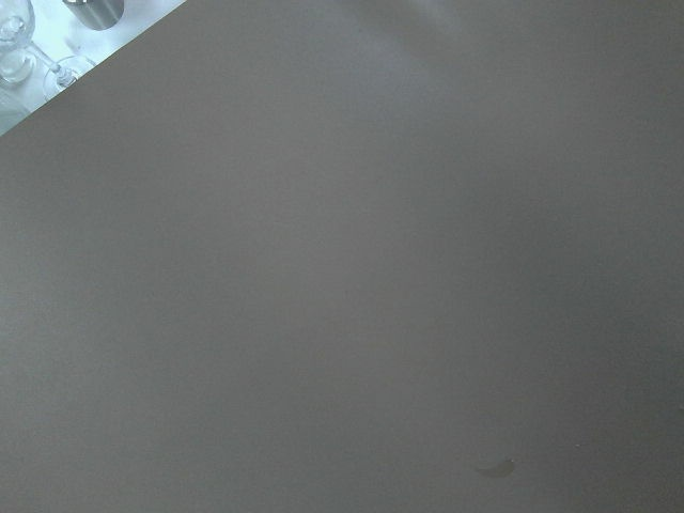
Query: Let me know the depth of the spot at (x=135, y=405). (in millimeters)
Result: Maybe 416 mm.
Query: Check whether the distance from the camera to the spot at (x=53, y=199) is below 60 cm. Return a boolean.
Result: True
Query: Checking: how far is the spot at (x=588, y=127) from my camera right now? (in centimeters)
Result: The camera is 43.4 cm from the spot at (x=588, y=127).
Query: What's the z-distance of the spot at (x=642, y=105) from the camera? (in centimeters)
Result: The camera is 43.4 cm from the spot at (x=642, y=105).
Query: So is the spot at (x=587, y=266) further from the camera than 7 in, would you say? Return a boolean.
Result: True
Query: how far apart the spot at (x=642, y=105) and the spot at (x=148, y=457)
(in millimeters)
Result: That's roughly 519 mm.
